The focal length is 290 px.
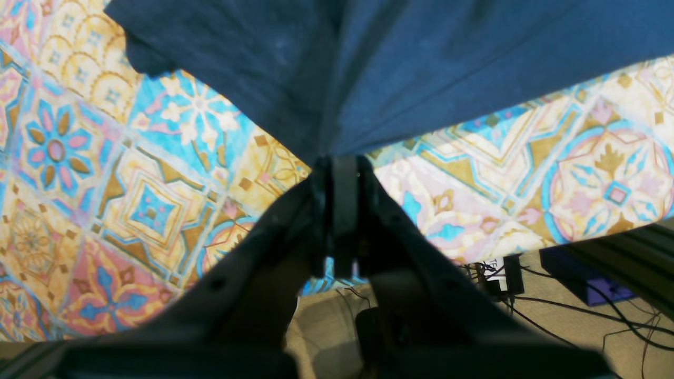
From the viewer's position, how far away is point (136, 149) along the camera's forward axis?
0.208 metres

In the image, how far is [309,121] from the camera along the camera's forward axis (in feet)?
0.609

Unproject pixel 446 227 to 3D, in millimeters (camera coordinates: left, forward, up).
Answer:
(-69, 190, -24)

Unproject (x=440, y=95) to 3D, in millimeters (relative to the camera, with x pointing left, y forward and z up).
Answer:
(-56, 163, 56)

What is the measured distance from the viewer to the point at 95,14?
0.196 meters

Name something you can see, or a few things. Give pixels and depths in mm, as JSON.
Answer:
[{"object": "t-shirt", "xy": [368, 63], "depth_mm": 159}, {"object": "dark box", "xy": [580, 285], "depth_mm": 382}, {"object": "table", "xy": [147, 199], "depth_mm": 213}]

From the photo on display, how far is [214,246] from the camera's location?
0.213 metres

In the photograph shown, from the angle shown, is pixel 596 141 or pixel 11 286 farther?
pixel 11 286

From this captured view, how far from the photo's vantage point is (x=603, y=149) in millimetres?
170

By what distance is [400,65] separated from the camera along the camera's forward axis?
16.0cm

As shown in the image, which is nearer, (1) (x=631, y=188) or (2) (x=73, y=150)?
(1) (x=631, y=188)

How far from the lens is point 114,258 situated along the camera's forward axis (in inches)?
8.82

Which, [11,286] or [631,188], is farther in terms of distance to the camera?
[11,286]

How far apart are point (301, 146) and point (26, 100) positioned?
21.9cm

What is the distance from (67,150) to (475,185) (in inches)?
11.76

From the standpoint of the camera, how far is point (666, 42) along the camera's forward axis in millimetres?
150

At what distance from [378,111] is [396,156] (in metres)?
0.036

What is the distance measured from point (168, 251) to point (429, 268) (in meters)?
0.217
